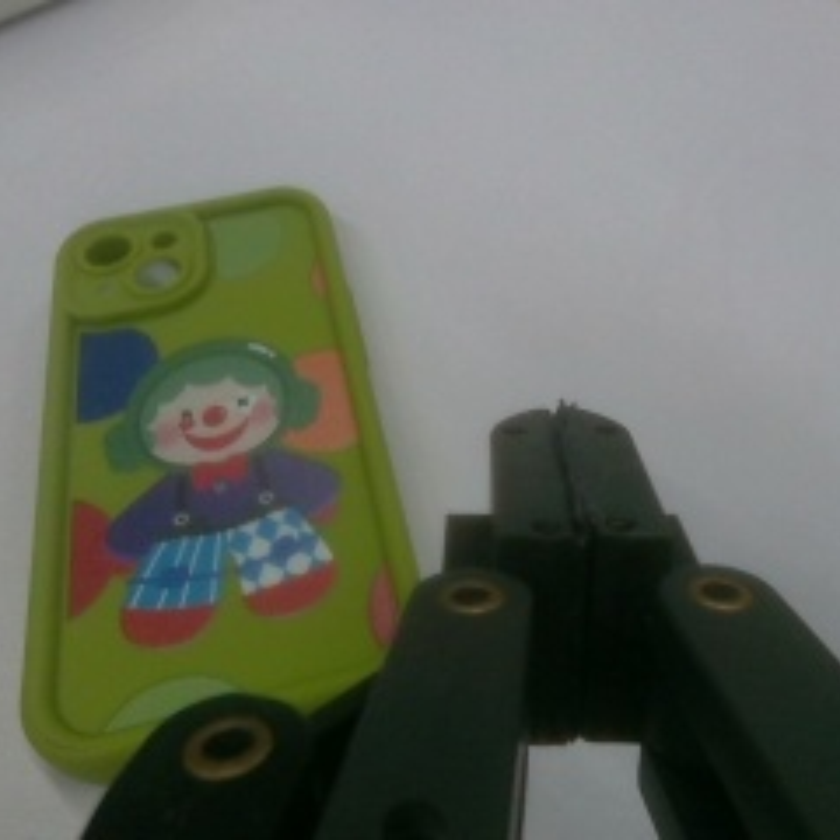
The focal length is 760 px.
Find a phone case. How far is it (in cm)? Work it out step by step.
Location: (225, 561)
Edges: (39, 514), (384, 438)
Span in pixels = √((384 - 39)² + (514 - 438)²) = 353 px
Actual span ≈ 7.4 cm
Distance = focal length × actual span / span in pixels = 760 × 7.4 / 353 = 15.9 cm
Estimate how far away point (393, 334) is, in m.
0.207
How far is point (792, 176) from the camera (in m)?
0.243
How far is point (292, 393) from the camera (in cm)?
17.8
